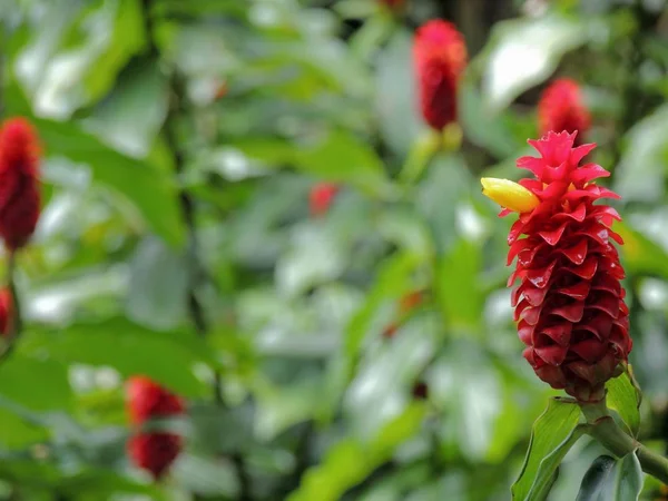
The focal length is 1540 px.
1. Measure longest side of the red ginger cone at (567, 268). (Unit: cm)
Approximately 13.1 centimetres
2. What's the distance from my viewpoint to the blurred red flower at (439, 70) (cm)?
Approximately 132.1 centimetres
3. the yellow petal how wide
(Unit: cm)
Approximately 1.3 centimetres
4. What's the length of the vector from the blurred red flower at (439, 70) to the red ginger cone at (567, 268) (cm)?
Approximately 59.5 centimetres
